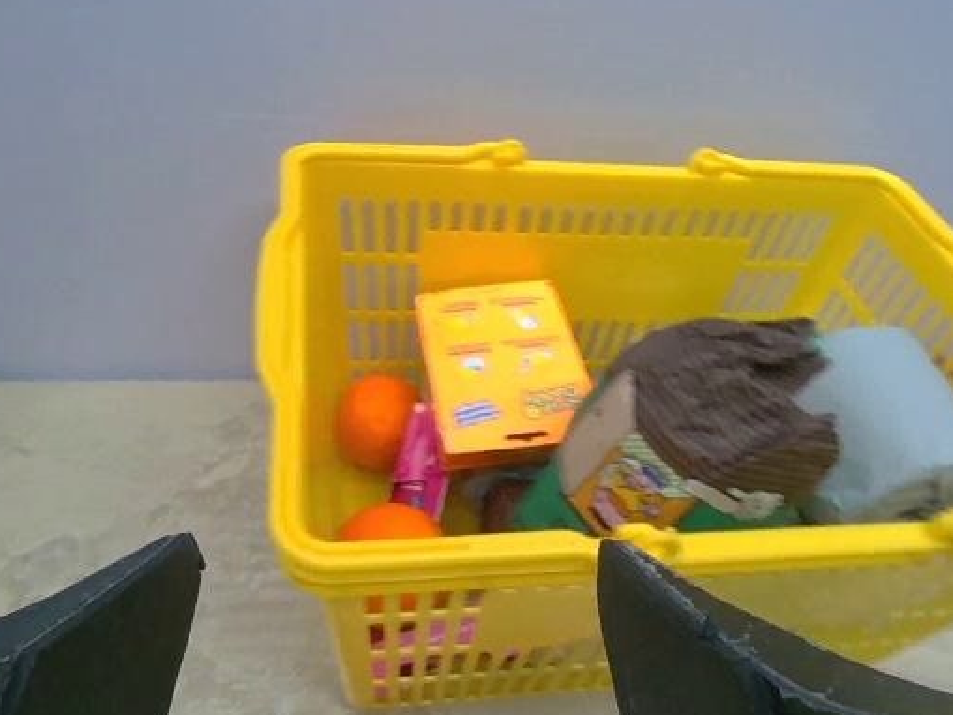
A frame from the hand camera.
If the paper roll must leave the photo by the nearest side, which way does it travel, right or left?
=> right
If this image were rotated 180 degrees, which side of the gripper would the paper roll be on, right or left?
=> left
